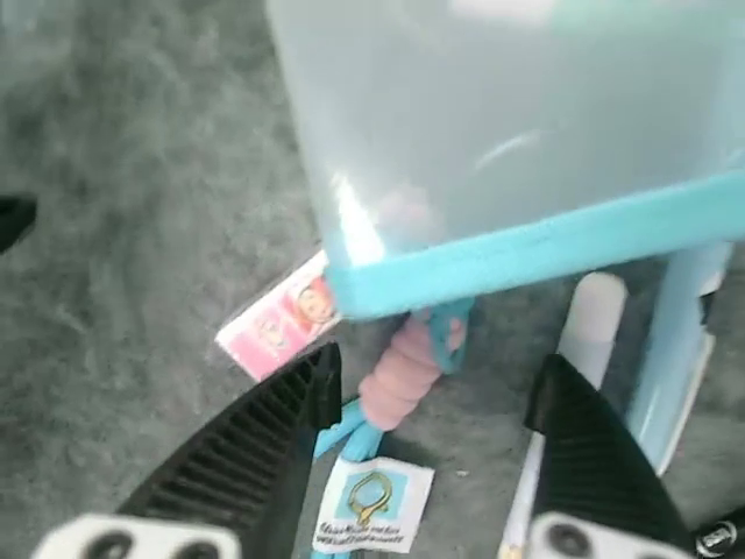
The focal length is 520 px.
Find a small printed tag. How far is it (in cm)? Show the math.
Position in the image: (366, 508)
Edge pixels: (324, 497), (419, 521)
Apparent span = sqrt((419 - 324)**2 + (521 - 497)**2) = 98 px
Real span ~ 2.8 cm
Distance = focal length * real span / apparent span = 520 * 2.8 / 98 = 14.9 cm
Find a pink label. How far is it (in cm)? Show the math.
Position in the image: (281, 326)
Edge pixels: (235, 361), (328, 288)
Apparent span = sqrt((328 - 235)**2 + (361 - 288)**2) = 118 px
Real span ~ 2.9 cm
Distance = focal length * real span / apparent span = 520 * 2.9 / 118 = 12.8 cm
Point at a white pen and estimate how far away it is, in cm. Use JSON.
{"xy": [586, 332], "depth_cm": 13.7}
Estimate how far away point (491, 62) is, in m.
0.124
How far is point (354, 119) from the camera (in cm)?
12.8
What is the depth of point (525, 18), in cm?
12.1
